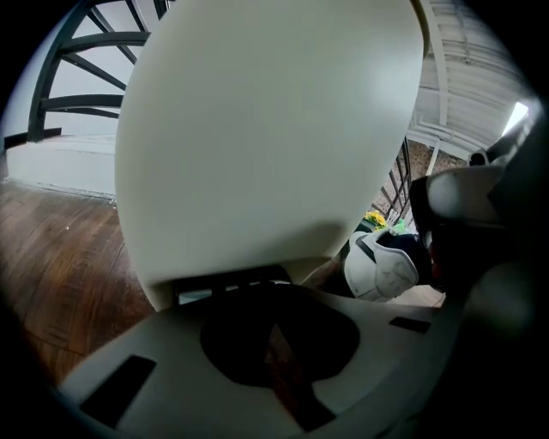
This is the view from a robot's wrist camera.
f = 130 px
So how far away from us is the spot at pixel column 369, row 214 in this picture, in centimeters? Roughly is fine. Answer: 88 centimeters
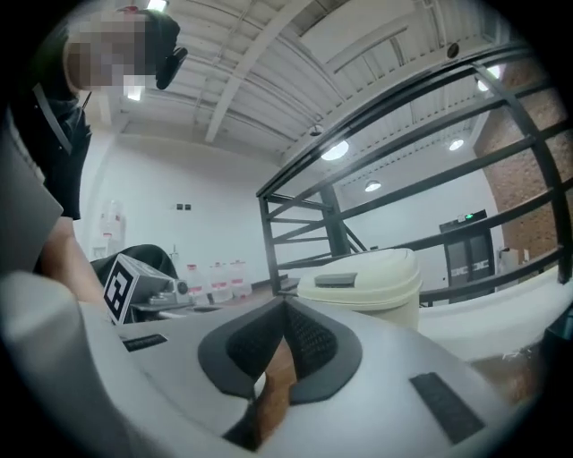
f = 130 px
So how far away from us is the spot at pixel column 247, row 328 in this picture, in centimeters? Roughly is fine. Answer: 7 centimeters
